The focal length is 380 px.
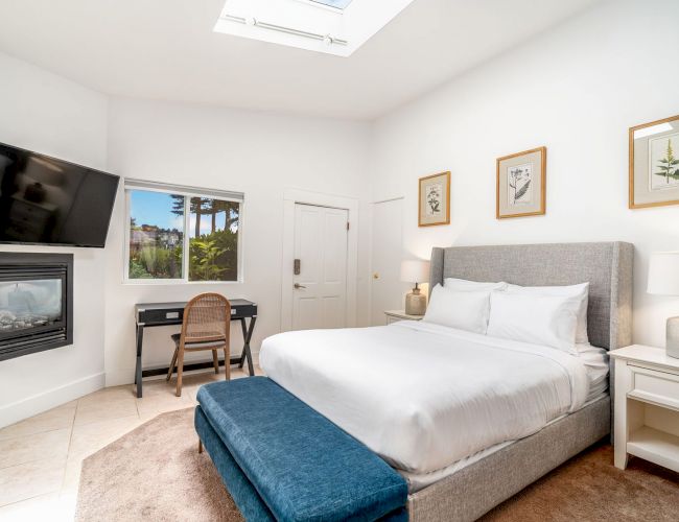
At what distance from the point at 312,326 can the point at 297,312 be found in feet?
0.91

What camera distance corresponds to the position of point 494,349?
236 cm

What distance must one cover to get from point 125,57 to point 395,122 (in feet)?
9.45

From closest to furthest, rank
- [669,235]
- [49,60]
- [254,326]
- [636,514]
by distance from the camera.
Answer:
[636,514] → [669,235] → [49,60] → [254,326]

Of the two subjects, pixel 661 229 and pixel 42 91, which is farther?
pixel 42 91

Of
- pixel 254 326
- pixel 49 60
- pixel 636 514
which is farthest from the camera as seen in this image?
pixel 254 326

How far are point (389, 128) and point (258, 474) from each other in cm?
421

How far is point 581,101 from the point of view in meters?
2.84

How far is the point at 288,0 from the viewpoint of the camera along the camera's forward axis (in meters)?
2.91

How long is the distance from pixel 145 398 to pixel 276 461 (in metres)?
2.34

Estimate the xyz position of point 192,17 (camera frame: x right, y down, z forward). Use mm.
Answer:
(-983, -1633, 2512)

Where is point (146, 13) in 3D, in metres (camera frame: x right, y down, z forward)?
(-1.26, -1.62, 2.44)

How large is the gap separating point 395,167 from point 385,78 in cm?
114

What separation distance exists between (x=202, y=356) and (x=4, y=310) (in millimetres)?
1737

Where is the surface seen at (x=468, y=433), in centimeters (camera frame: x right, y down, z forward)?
(53, 71, 155)

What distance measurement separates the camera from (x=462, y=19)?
109 inches

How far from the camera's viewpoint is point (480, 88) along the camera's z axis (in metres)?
3.57

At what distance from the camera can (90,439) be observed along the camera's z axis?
98.6 inches

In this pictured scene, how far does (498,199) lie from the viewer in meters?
3.39

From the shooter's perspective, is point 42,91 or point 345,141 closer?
point 42,91

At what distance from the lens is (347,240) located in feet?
16.1

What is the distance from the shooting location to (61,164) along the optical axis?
2861 mm

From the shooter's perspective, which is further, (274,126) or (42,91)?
(274,126)
